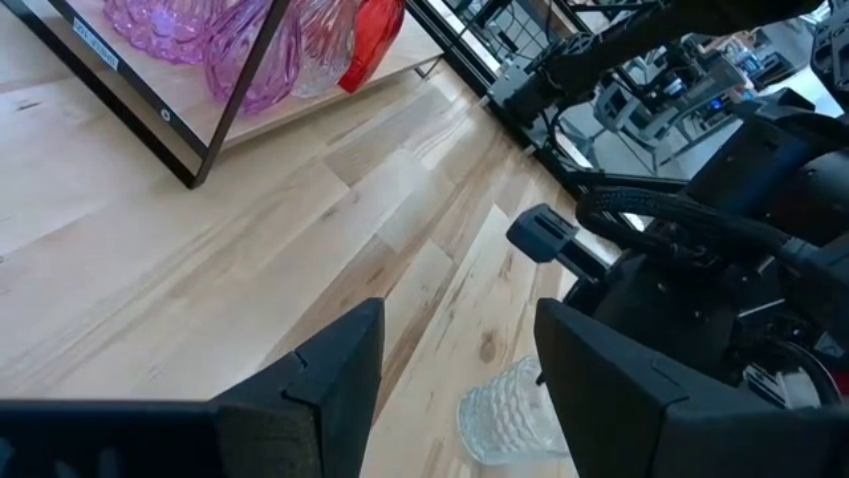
[request] Working left-to-right across the frame, which of the red vase located at x=381, y=28 and the pink vase located at x=163, y=25 gets handled last, the pink vase located at x=163, y=25 or the red vase located at x=381, y=28?
[reply] The red vase.
[request] Which way should the camera pan to bring the pink vase located at x=163, y=25 to the centre of the view, right or left?
[reply] Left.
